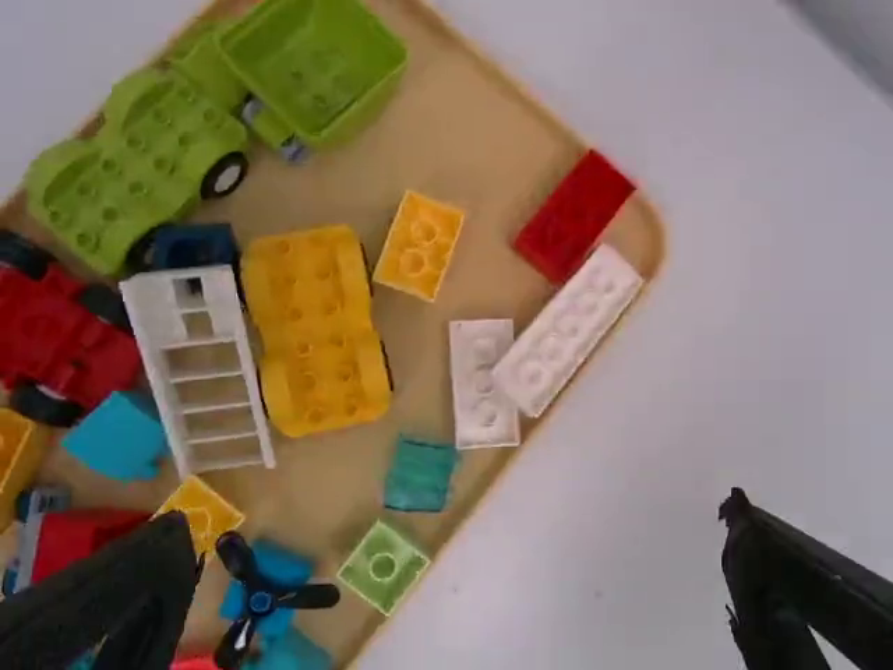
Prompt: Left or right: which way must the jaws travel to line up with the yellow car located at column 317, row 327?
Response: Left

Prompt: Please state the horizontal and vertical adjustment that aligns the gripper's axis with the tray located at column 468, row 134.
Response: Right 0.5cm; up 4.3cm

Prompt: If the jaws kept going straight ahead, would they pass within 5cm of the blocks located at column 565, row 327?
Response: No

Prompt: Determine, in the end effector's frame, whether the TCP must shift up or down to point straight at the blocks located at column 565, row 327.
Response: Down

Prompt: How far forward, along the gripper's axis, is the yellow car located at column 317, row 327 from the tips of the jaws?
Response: About 16.4cm

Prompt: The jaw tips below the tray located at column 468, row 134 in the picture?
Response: Yes

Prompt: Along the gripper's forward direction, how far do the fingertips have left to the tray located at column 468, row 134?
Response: About 24.6cm

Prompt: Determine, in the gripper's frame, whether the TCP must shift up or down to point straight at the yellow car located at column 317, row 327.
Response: Down

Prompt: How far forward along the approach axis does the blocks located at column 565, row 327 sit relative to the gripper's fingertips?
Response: About 18.3cm

